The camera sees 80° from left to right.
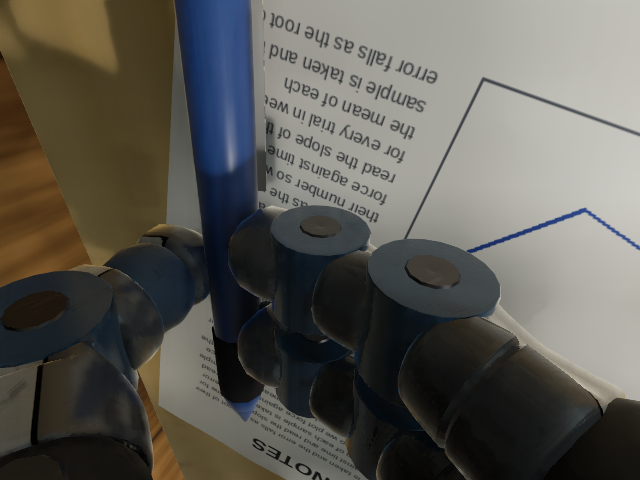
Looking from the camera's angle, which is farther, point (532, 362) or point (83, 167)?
point (83, 167)

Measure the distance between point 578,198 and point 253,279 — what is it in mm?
92

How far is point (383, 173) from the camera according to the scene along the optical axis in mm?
124

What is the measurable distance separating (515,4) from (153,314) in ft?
0.368

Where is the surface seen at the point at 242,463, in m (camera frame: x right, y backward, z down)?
(-0.051, -0.251, 0.147)

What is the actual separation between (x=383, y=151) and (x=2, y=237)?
26.8 cm

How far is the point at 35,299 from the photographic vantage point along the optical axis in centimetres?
7.5

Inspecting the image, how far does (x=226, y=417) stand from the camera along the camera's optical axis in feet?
0.755

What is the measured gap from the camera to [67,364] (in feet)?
0.205

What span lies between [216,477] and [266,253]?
265mm

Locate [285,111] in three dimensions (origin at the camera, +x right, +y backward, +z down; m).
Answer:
(-0.011, -0.126, -0.042)

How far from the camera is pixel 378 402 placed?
7.9cm

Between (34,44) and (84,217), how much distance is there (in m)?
0.077

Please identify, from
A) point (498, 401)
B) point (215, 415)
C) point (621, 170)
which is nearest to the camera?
point (498, 401)

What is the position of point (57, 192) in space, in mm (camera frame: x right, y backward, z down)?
(-196, -285, -35)

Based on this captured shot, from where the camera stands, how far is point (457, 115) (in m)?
0.108

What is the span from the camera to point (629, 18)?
0.086 meters

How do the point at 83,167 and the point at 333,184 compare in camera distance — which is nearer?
the point at 333,184

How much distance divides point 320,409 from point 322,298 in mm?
33

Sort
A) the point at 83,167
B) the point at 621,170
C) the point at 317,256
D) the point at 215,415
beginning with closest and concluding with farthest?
the point at 317,256 → the point at 621,170 → the point at 83,167 → the point at 215,415

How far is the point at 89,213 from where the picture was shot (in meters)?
0.188

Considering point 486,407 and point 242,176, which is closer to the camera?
point 486,407

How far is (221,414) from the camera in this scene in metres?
0.231
